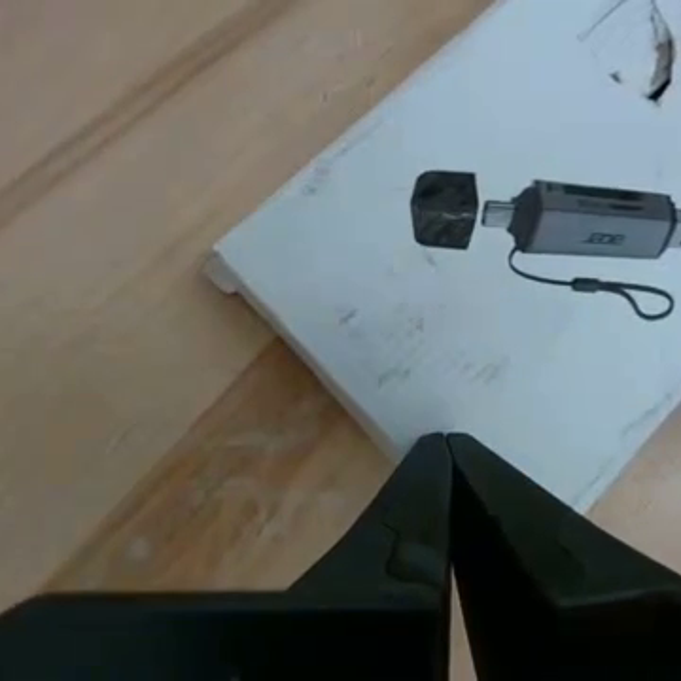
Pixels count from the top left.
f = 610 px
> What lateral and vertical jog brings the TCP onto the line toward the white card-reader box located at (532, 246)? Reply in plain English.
Adjust 1.5 centimeters to the right and 3.6 centimeters up.
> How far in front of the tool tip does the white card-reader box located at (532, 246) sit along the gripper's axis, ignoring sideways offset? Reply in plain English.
Approximately 0.5 centimeters.
